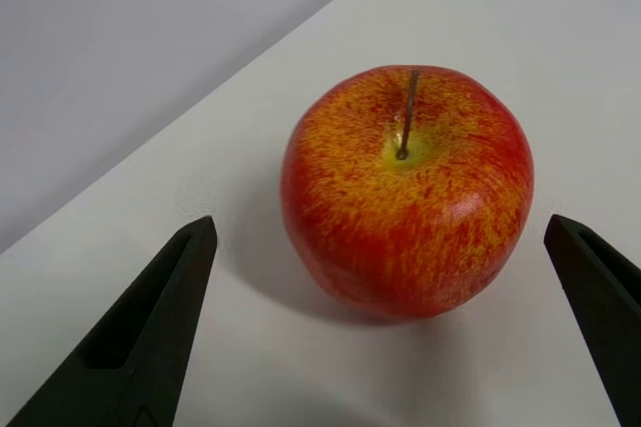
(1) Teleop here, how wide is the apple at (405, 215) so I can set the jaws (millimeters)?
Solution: About 73 millimeters.
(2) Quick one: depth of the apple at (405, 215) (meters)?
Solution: It's about 0.11 meters away.
